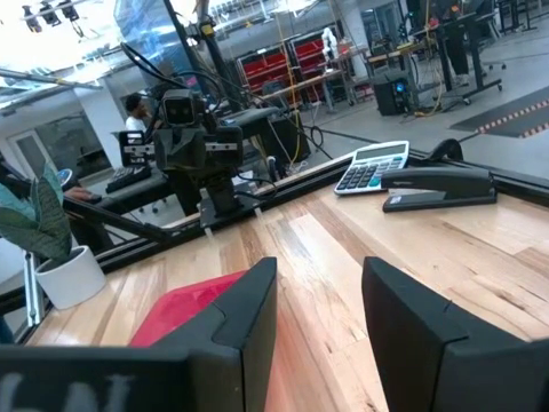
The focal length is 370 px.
Between the surface at (24,79) and the surface at (504,223), the one closer to the camera is the surface at (504,223).
Measured from the camera, the closer of the surface at (64,47) and the surface at (356,387) is the surface at (356,387).
From the lens, the surface at (21,37) is about 3.7 m away.
The surface at (90,156) sits 4.2 m from the camera.
The straight-line distance between the surface at (21,37) and the surface at (356,387) is 4.7 m.
Measured in 3D, the distance from the surface at (90,156) to the surface at (24,79) is 1.0 m.
Measured in 3D, the distance from the surface at (504,223) to the surface at (469,343) is 0.4 m.
